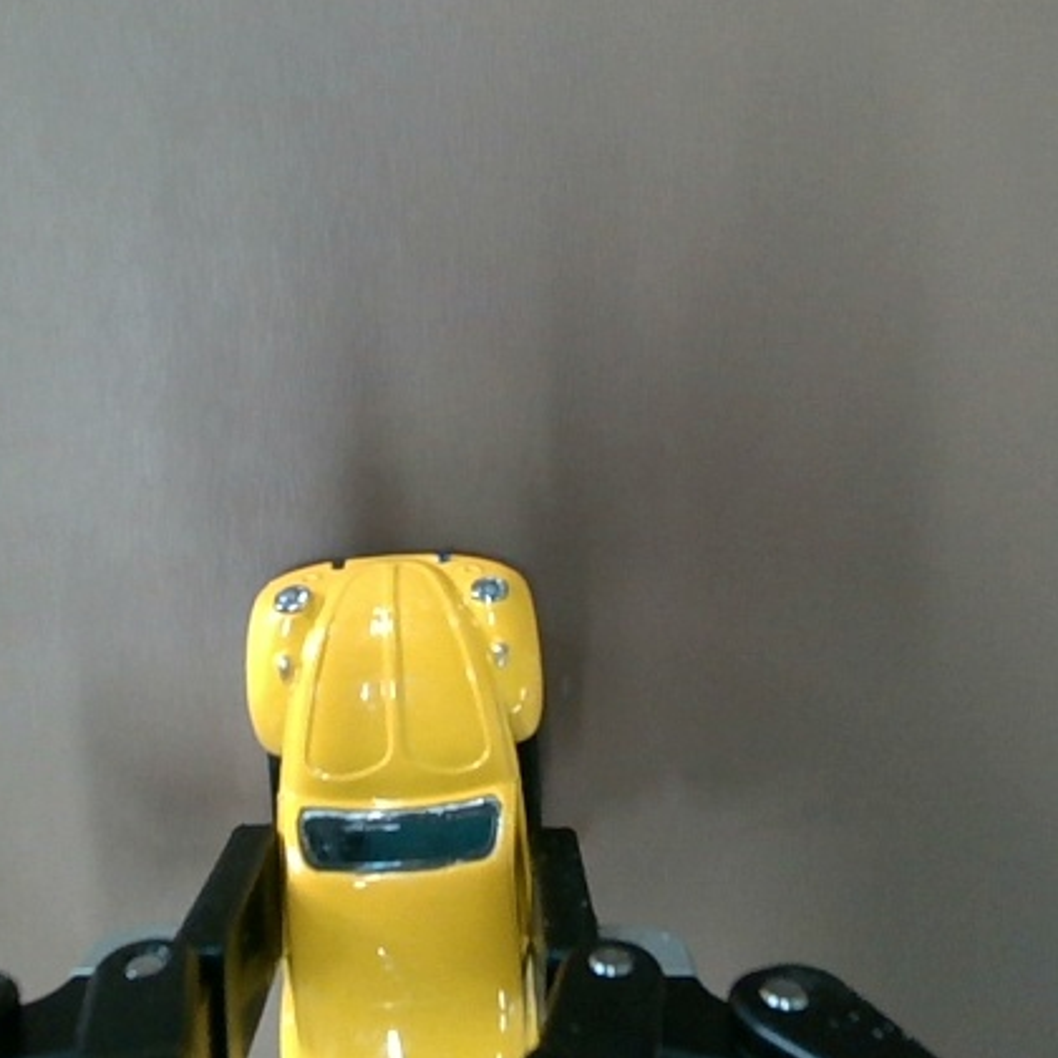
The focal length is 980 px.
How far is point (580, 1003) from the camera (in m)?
0.107
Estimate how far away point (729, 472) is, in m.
0.169
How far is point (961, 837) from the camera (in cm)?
17.6
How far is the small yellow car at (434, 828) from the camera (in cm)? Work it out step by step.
Physical size ≈ 3.7 cm
Edge pixels: (278, 828), (527, 828)
Size in the image = 527 - 278 = 249 px
Distance = focal length × physical size / size in the image = 980 × 3.7 / 249 = 14.6 cm
